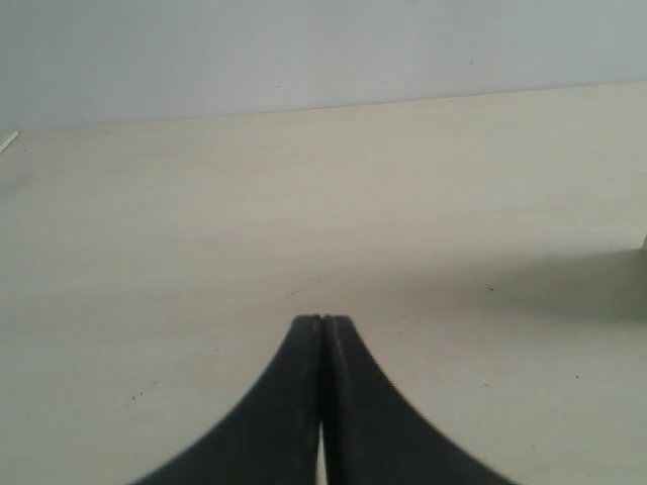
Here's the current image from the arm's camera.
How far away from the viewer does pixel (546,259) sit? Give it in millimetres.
395 mm
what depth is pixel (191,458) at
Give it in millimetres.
63 mm
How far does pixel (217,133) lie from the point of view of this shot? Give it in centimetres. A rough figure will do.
63 cm
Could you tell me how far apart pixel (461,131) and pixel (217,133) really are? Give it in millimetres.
297 mm
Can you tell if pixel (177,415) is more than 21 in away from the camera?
No
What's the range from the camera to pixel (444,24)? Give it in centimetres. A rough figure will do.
61 cm
